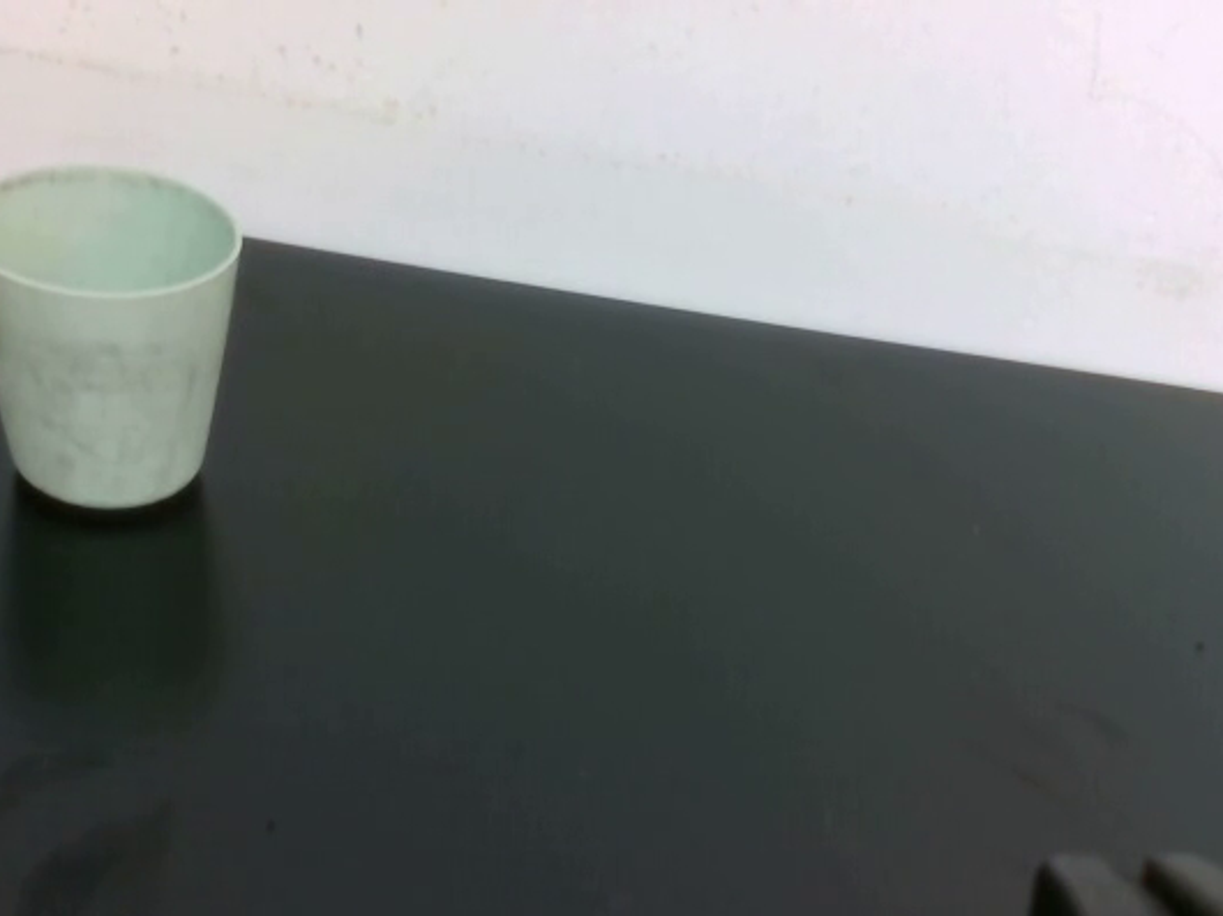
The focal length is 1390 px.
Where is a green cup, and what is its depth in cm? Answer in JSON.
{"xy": [100, 271], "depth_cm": 46.6}
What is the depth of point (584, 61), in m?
0.581
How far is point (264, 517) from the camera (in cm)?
47.2
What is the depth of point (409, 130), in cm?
60.0
